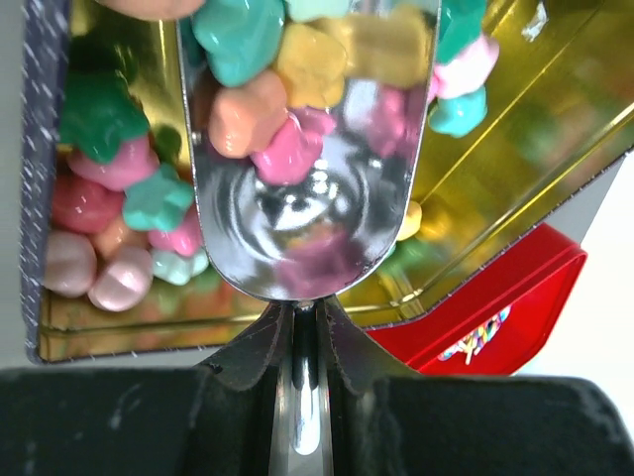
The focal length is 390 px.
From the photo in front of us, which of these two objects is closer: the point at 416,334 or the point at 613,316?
the point at 416,334

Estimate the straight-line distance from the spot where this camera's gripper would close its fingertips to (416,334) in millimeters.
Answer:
137

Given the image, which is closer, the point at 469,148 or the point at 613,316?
the point at 469,148

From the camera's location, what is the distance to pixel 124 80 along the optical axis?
12.2 cm

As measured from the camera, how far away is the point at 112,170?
12.5cm

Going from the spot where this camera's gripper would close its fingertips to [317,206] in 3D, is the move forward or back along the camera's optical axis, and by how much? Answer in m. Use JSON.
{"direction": "back", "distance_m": 0.034}

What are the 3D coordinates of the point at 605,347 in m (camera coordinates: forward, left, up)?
(0.492, -0.371, -0.136)

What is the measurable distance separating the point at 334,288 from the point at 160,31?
9.5 centimetres

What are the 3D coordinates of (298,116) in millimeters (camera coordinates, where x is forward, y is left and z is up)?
(108, 5, 35)

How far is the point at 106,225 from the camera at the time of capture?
0.455ft

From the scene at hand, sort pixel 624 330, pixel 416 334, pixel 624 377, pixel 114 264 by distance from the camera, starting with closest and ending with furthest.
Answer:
pixel 114 264, pixel 416 334, pixel 624 330, pixel 624 377

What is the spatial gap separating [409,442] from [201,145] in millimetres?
91

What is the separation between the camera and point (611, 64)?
13.7 cm

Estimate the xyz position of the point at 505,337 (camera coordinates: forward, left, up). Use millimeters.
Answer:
(421, -206, -105)

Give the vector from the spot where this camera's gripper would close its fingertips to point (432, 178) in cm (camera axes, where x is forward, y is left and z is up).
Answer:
(4.3, -6.1, 5.2)

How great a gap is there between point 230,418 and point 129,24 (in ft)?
0.38

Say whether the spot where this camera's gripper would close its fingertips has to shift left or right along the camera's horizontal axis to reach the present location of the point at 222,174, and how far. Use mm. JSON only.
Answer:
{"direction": "left", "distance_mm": 23}

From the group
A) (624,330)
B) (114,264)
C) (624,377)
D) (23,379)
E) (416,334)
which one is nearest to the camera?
(23,379)

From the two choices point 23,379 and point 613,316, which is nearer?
point 23,379

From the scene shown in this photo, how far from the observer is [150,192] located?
138 mm

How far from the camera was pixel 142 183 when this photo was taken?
5.38 inches

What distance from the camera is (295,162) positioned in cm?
11.0

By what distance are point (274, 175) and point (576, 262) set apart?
28.7 centimetres

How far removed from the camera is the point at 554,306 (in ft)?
1.16

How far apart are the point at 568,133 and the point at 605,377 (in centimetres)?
51.7

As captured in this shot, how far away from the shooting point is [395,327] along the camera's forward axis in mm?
266

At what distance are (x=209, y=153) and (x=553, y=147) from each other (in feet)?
0.44
